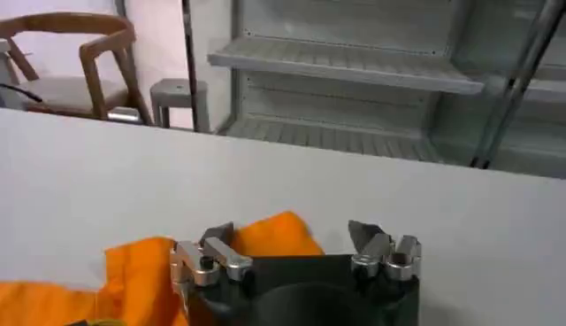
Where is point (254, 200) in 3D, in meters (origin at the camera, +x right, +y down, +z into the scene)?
(-0.028, 0.028, 0.256)

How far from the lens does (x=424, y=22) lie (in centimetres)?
115.4

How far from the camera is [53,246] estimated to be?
0.199 m

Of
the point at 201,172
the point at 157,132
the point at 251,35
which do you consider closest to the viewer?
the point at 201,172

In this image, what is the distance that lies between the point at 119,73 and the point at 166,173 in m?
1.639

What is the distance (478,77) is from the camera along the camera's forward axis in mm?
973

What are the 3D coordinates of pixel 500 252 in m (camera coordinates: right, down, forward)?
(0.165, 0.064, 0.223)

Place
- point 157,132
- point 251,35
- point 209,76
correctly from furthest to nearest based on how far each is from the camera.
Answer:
point 251,35 → point 209,76 → point 157,132

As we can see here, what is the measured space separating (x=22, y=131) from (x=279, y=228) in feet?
1.069

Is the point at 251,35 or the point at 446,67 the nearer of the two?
the point at 446,67

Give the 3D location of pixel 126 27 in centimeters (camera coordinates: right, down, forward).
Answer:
(-73.8, -64.5, 133.4)

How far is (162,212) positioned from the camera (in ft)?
0.772

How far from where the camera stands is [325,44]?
1.230 metres

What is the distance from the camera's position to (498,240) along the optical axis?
0.233m

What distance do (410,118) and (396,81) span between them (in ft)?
1.501

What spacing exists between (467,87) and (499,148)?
222 millimetres

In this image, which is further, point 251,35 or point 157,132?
point 251,35

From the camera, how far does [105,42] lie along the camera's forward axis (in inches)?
44.78

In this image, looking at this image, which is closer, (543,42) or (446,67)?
(543,42)

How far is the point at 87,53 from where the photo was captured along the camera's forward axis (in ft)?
3.498

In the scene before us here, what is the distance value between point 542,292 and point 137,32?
1897mm

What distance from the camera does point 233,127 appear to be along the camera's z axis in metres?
1.361

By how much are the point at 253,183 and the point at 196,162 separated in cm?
6.8
